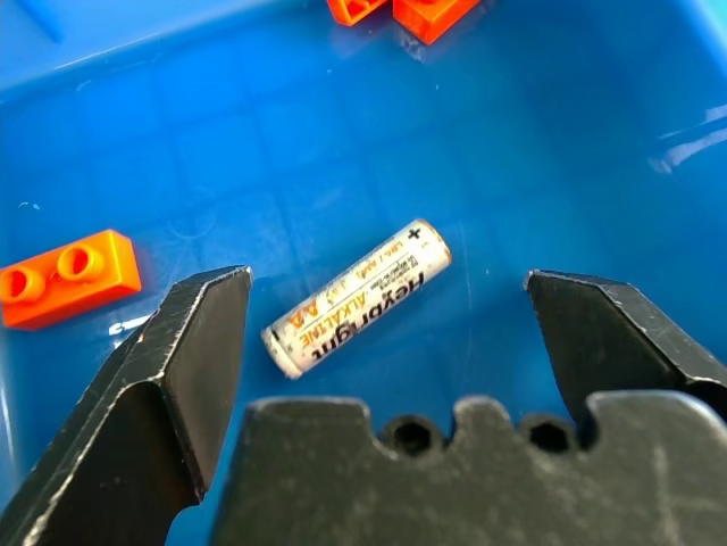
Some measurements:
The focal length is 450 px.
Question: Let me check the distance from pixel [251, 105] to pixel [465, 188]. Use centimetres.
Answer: About 6.9cm.

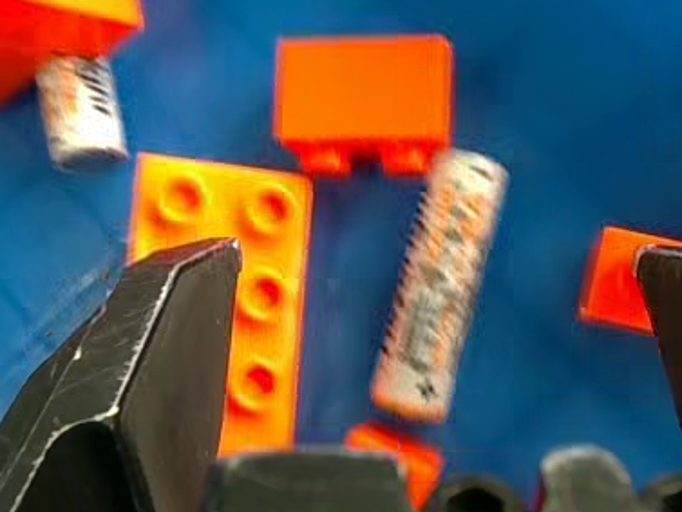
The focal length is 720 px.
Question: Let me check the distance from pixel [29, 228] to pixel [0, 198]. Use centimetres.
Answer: About 1.0cm.

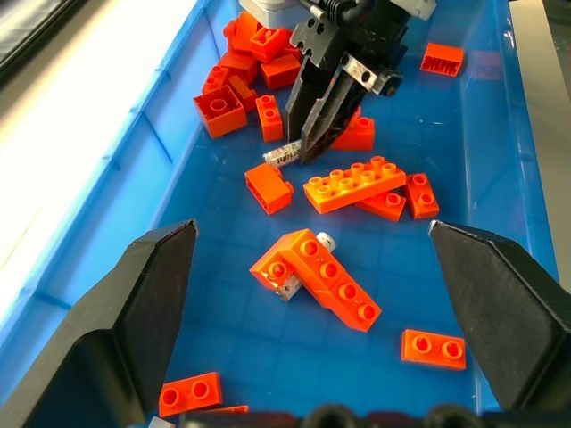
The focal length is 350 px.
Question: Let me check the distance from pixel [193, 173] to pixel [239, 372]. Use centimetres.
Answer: About 13.3cm.

